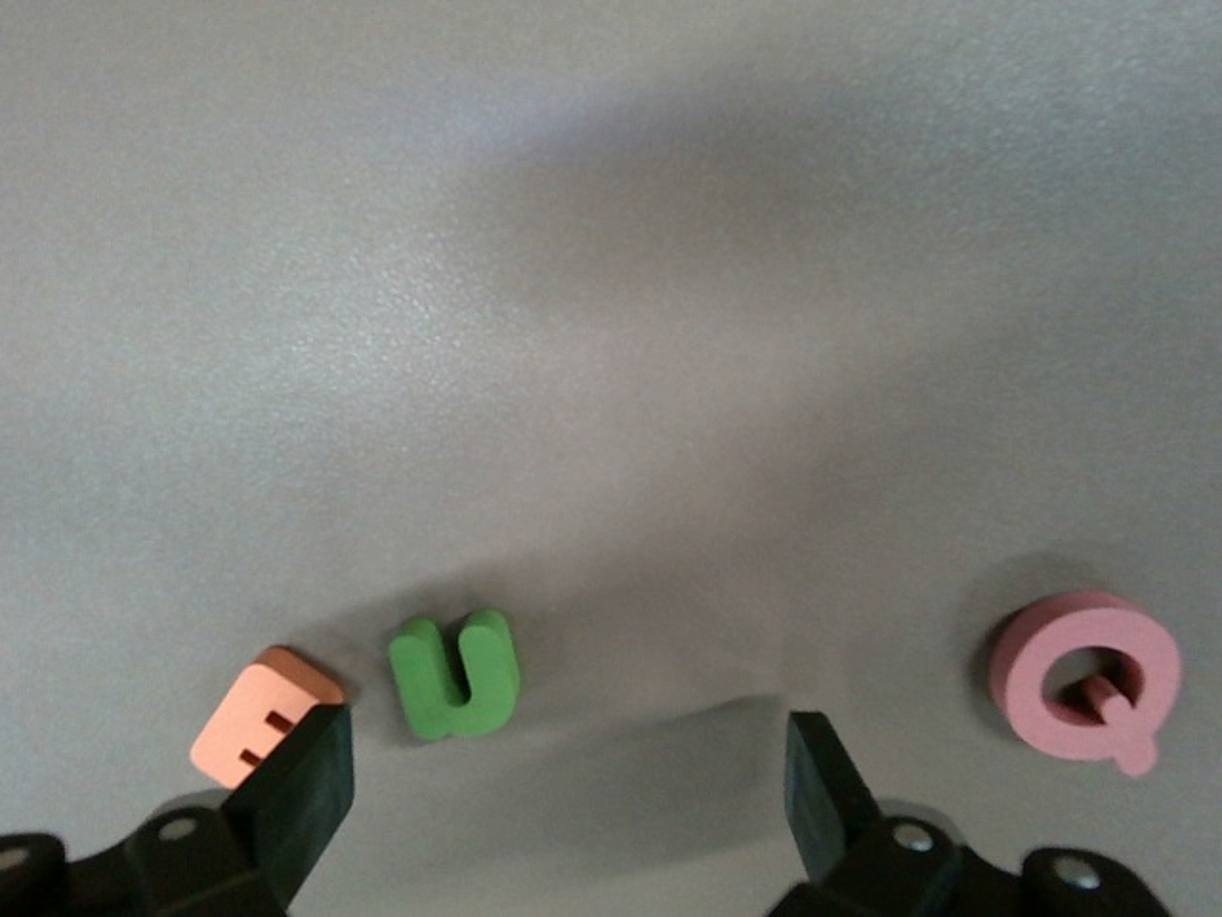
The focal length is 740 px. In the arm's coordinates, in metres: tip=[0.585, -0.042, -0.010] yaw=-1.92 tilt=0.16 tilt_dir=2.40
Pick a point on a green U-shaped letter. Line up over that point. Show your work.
Green U-shaped letter: pixel (440, 707)
Spot straight below the gripper: (570, 746)
Error right in the image ~ -0.024 m
Error up in the image ~ 0.017 m
Image right, in the arm's axes = (cos(yaw), sin(yaw)) = (cos(-1.92), sin(-1.92)) = (-0.342, -0.940)
Image up, in the arm's axes = (-sin(yaw), cos(yaw)) = (0.940, -0.342)
Move = error right * image right + error up * image up = -0.024 * (-0.342, -0.940) + 0.017 * (0.940, -0.342) = (0.024, 0.017) m
Goal = tip + move = (0.585, -0.042) + (0.024, 0.017) = (0.609, -0.025) m
Distance to move = sqrt(0.024**2 + 0.017**2) = 0.029 m
Lined up to begin with (within 0.02 m)? 0.029 >= 0.02, so no
